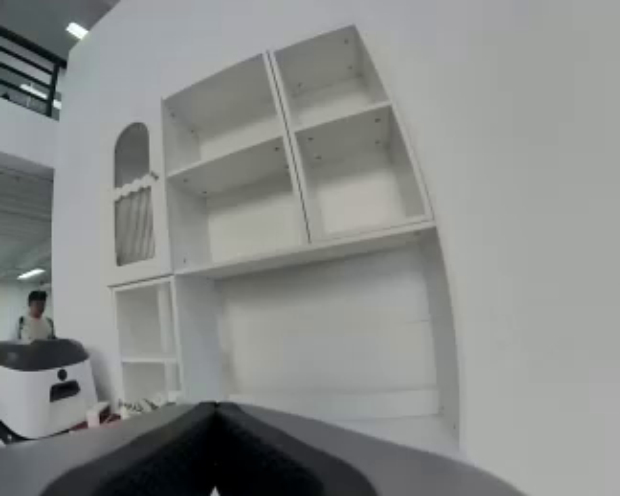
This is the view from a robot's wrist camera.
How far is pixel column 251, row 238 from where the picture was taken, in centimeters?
approximately 98.0 centimeters
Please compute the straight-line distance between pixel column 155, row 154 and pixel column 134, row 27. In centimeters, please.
approximately 149.6 centimeters
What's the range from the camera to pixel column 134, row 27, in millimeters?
approximately 1459 millimeters
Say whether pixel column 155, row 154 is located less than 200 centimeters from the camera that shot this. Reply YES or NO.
YES
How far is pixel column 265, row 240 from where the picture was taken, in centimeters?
approximately 96.9 centimeters
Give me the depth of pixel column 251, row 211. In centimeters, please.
approximately 99.3 centimeters
